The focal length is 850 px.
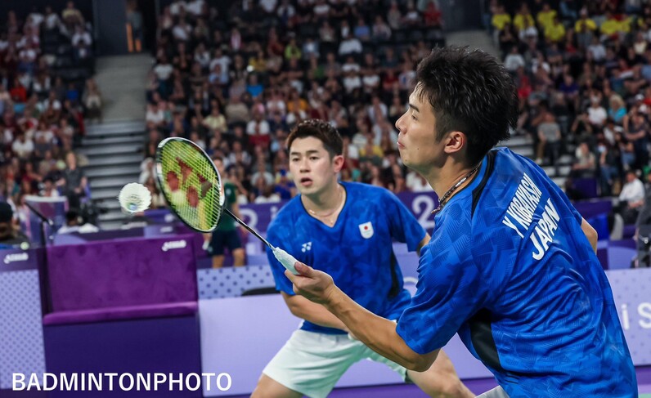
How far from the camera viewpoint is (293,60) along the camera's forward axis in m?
17.0

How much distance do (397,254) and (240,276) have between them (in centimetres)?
140

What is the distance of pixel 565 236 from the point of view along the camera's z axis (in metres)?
2.28

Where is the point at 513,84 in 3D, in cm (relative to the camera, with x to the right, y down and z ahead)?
(51, -31, 229)

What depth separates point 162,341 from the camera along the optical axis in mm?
5797

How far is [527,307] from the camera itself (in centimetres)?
214

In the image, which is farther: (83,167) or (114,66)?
(114,66)

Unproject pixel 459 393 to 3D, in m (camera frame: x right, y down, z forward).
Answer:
(0.57, 0.83, 3.60)

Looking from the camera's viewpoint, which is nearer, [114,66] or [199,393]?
[199,393]

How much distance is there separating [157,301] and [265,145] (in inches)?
360

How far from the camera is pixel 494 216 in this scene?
217 cm

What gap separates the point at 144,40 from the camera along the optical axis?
2080cm

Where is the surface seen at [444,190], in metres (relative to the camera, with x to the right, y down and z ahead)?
(0.33, -0.02, 2.37)

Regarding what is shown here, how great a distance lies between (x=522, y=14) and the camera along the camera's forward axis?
18234 millimetres

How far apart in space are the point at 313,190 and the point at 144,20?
17.8 meters

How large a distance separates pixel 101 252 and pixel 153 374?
94cm

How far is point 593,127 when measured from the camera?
14.8 m

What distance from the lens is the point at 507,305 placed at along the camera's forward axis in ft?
7.10

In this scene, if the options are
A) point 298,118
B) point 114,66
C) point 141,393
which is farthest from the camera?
point 114,66

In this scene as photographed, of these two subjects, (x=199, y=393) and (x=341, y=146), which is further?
(x=199, y=393)

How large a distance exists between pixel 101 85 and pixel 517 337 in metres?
17.5

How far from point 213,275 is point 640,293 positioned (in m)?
3.29

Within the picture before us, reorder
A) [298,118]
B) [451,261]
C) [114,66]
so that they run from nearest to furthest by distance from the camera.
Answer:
[451,261] < [298,118] < [114,66]
